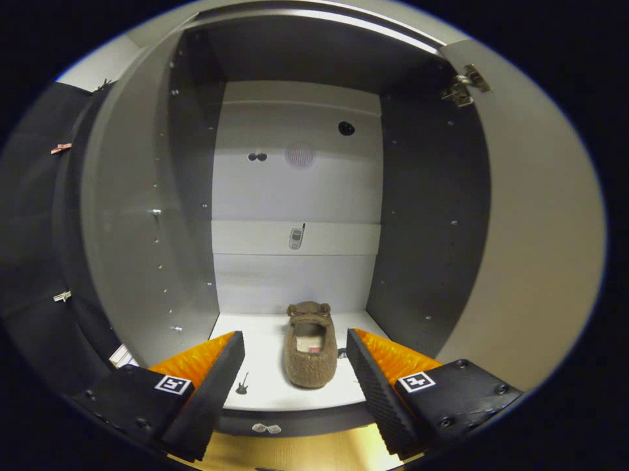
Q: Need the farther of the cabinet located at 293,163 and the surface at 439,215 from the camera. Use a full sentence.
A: Given the cabinet located at 293,163 and the surface at 439,215, the farther one from the lens is the cabinet located at 293,163.
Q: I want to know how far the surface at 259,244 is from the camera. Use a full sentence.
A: The camera sees the surface at 259,244 at a depth of 404 mm.
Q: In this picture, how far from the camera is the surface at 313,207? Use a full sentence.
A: The photo places the surface at 313,207 at a depth of 410 mm.
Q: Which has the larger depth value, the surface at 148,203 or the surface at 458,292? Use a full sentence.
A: In this photo, of the surface at 148,203 and the surface at 458,292, the more distant one is the surface at 458,292.
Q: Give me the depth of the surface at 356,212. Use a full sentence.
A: The surface at 356,212 sits 427 mm from the camera.
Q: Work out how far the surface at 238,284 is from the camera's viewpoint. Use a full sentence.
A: In camera coordinates, the surface at 238,284 has a depth of 409 mm.
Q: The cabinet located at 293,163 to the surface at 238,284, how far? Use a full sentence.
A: The Euclidean distance from the cabinet located at 293,163 to the surface at 238,284 measures 299 mm.
